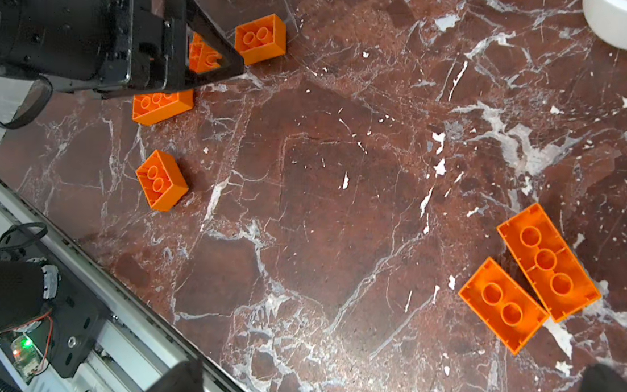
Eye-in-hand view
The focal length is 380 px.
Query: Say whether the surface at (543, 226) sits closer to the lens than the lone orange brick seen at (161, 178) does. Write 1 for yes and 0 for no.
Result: 1
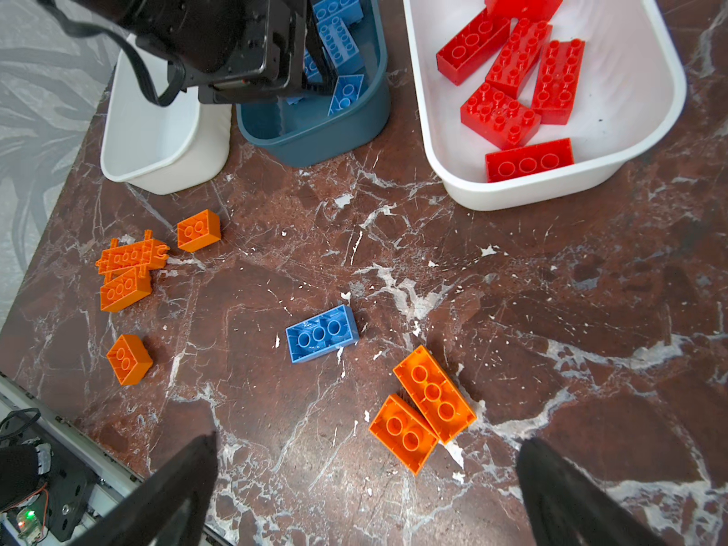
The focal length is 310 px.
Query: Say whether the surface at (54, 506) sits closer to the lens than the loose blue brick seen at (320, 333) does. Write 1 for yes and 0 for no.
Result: 0
